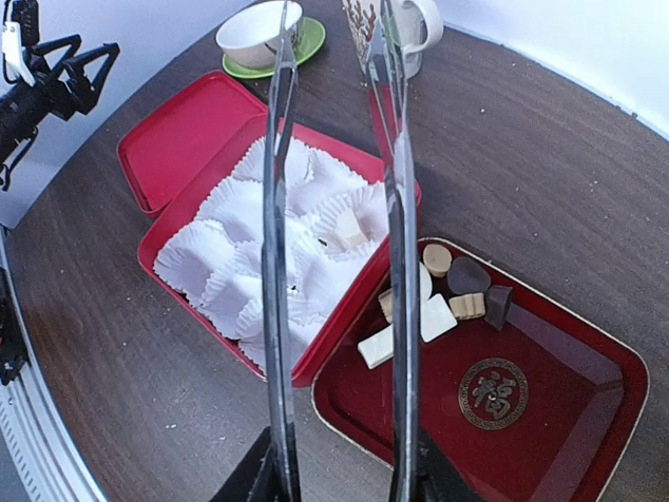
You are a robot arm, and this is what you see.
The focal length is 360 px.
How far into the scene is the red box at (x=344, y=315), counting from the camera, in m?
0.244

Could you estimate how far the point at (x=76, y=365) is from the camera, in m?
0.312

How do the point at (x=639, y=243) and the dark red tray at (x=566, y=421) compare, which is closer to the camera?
dark red tray at (x=566, y=421)

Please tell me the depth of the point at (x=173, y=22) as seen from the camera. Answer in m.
0.524

